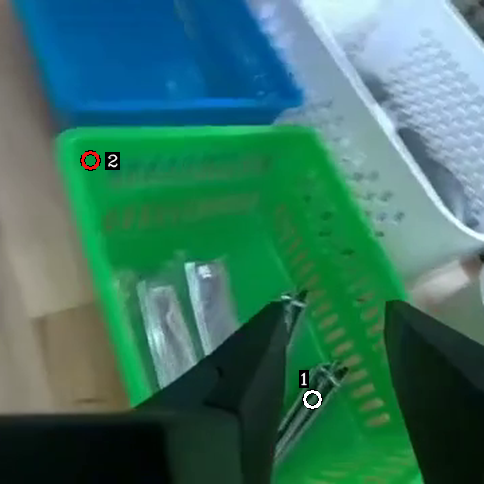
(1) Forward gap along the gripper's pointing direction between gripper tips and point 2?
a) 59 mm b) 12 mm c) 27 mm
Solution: a)
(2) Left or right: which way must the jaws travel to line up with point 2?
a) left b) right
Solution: a)
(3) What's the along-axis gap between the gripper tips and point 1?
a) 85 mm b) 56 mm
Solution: b)
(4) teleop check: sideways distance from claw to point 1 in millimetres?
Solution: 5 mm left.
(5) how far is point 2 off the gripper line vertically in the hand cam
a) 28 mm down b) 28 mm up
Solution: b)
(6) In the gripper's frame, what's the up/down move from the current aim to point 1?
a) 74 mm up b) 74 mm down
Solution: b)
